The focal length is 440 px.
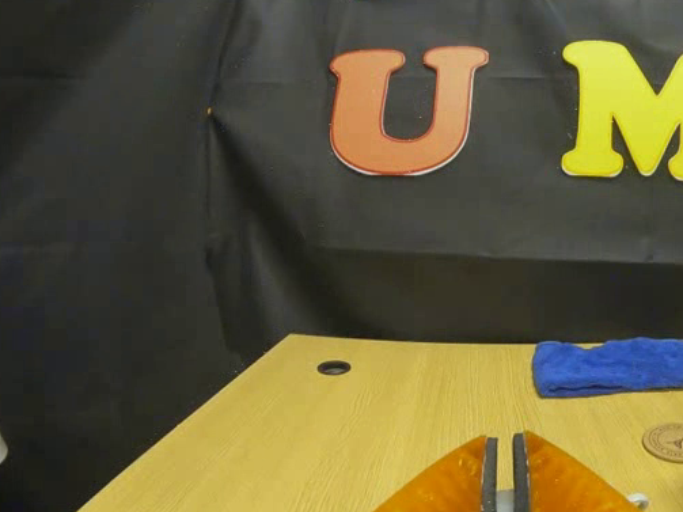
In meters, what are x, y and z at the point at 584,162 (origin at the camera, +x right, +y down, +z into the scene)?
(0.403, -0.189, 0.640)

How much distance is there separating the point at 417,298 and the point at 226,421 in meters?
0.424

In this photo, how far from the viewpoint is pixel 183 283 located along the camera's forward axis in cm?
86.0

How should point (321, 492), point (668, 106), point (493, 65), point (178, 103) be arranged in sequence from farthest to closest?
point (178, 103)
point (493, 65)
point (668, 106)
point (321, 492)

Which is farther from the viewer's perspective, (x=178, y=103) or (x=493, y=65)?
(x=178, y=103)

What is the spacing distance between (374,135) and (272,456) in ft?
2.074

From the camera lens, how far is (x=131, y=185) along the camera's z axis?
0.753m

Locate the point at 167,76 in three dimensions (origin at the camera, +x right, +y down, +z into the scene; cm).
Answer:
(-39.4, -39.8, 78.1)

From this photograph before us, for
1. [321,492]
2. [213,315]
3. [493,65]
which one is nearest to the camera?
[321,492]

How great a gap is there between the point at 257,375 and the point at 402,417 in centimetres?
25.8

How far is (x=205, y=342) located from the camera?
894mm

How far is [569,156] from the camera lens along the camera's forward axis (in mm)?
651

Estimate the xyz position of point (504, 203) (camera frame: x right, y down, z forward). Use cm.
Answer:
(27.5, -10.5, 70.0)

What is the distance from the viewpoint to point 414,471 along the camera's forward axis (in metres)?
0.384

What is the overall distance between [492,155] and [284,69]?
49.0cm

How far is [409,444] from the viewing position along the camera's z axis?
1.432ft

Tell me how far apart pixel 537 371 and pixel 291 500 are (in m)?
0.399

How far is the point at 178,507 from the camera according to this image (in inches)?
12.96

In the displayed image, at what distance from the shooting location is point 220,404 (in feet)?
1.832

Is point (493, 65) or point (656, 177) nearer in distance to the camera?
point (656, 177)

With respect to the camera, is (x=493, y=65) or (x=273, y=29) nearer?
(x=493, y=65)

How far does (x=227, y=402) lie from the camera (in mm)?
563

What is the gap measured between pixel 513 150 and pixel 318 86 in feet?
1.393
